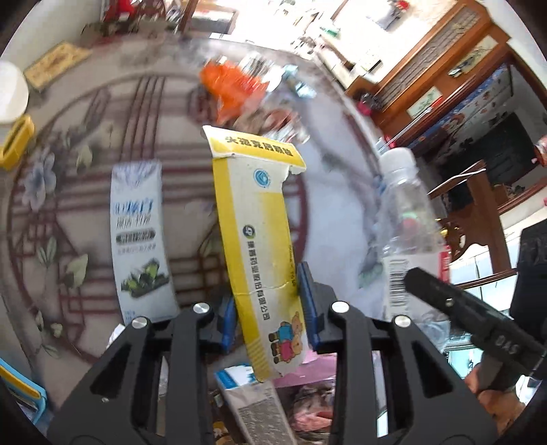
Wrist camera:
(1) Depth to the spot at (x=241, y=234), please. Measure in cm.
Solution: 9
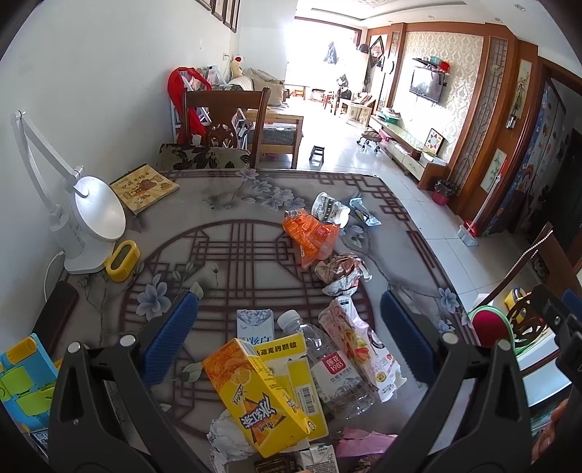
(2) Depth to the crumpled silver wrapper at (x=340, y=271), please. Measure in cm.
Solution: 35
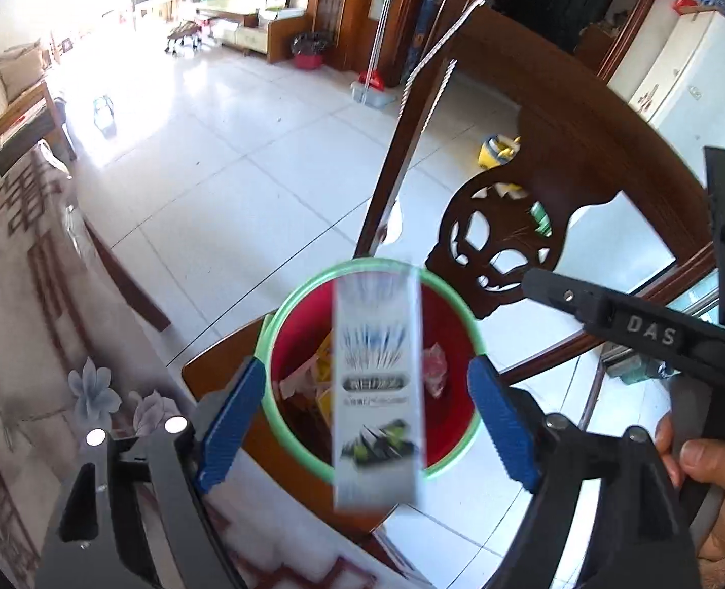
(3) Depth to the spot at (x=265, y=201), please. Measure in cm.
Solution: 122
